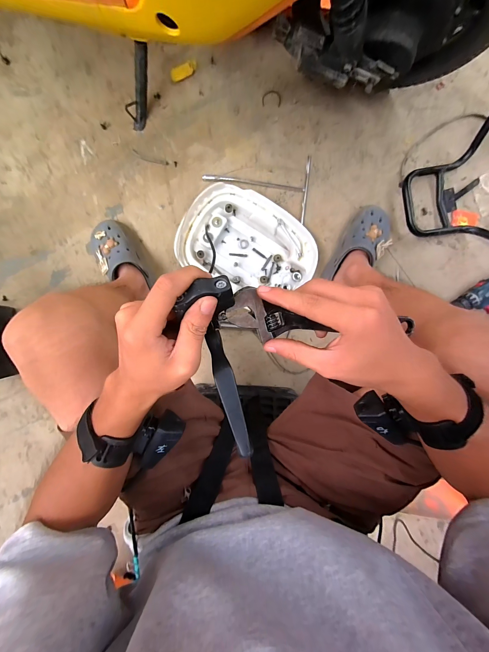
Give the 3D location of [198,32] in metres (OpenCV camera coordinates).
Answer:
(-0.086, -0.534, 0.457)

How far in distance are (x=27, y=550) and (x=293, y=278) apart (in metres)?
0.658

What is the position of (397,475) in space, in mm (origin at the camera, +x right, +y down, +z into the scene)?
(189, 185, 315)

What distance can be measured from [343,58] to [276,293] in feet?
1.759

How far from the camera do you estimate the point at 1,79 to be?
0.626 meters

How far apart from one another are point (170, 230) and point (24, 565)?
666 millimetres

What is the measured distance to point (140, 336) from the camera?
18.0cm

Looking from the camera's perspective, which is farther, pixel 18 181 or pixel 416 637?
pixel 18 181

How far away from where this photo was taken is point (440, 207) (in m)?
0.690

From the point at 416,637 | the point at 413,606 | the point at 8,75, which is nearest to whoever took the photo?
the point at 416,637

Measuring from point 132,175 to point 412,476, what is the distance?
0.857 m

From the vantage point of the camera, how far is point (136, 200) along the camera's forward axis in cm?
66.4

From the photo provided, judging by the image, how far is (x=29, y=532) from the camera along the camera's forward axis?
0.224 meters

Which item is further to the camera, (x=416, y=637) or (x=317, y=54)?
(x=317, y=54)

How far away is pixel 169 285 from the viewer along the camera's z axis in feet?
0.591

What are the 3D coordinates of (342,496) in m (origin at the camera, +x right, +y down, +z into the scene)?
(0.134, 0.236, 0.347)

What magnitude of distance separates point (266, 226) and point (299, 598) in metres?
0.680

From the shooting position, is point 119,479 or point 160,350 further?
point 119,479

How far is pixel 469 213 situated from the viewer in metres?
0.701

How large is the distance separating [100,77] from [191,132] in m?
0.274

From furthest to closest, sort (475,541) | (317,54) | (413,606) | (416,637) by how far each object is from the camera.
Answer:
(317,54), (475,541), (413,606), (416,637)

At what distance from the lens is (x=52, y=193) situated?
650mm

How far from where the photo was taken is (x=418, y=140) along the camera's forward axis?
68.3cm
